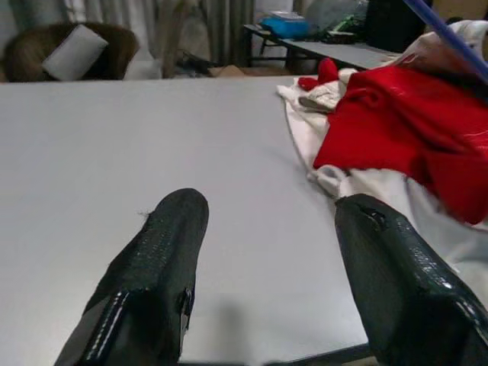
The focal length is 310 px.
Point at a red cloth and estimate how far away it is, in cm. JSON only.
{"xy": [328, 69], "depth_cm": 55.1}
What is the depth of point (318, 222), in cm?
26.7
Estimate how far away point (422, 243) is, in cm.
6.7
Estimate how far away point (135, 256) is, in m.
0.063
